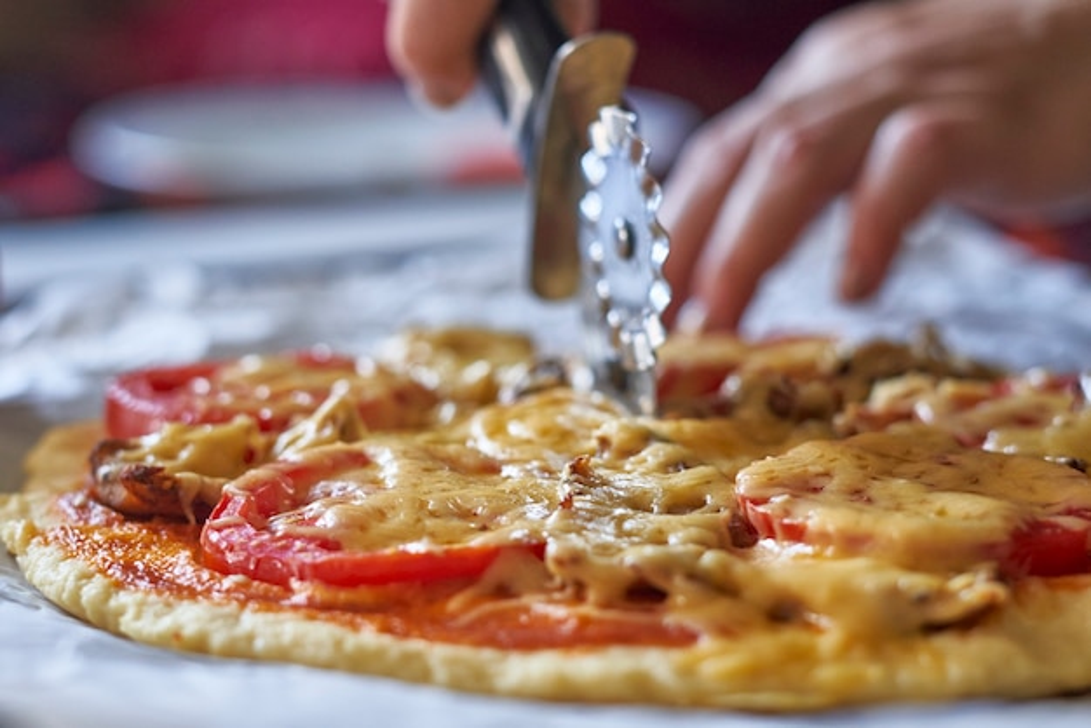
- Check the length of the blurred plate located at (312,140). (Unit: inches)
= 9.9
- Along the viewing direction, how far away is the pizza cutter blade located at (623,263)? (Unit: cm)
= 44.4
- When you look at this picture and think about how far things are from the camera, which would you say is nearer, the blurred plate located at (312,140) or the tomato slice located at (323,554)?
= tomato slice
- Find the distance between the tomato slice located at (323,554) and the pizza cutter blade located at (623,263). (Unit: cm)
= 10.6
